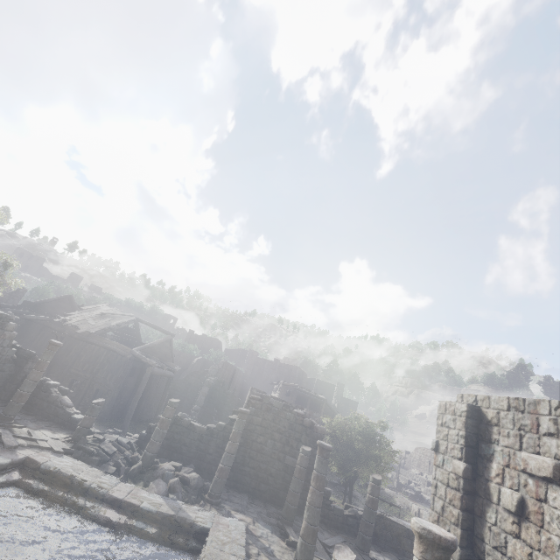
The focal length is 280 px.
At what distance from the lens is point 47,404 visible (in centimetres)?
1558

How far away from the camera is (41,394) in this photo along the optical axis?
15.7 meters

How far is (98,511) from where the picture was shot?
960 centimetres

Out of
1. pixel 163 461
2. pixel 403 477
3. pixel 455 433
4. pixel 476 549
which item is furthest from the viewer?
pixel 403 477

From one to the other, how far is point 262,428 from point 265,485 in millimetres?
2739

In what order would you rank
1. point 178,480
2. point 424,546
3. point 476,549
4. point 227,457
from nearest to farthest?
point 424,546 < point 476,549 < point 178,480 < point 227,457

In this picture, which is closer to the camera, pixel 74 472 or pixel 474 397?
pixel 474 397

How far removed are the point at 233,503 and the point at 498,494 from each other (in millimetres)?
11238

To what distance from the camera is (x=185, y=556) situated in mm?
8773

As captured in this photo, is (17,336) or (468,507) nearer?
(468,507)

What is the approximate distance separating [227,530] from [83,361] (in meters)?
20.8

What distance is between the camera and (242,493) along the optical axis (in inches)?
574

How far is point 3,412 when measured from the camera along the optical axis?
12969 mm

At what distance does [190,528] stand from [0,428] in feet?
29.8

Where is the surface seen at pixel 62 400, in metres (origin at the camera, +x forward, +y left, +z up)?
(15.86, 12.32, -6.81)

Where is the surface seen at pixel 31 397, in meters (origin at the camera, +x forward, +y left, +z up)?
(15.62, 13.84, -6.57)

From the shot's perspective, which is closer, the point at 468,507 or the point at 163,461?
the point at 468,507

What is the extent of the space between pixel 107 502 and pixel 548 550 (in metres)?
12.1

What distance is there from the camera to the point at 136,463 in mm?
12852

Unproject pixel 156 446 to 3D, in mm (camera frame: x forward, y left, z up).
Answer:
(12961, 5731, -7716)

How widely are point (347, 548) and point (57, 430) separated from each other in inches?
604

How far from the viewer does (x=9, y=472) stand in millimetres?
9547

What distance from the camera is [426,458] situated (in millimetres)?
53219
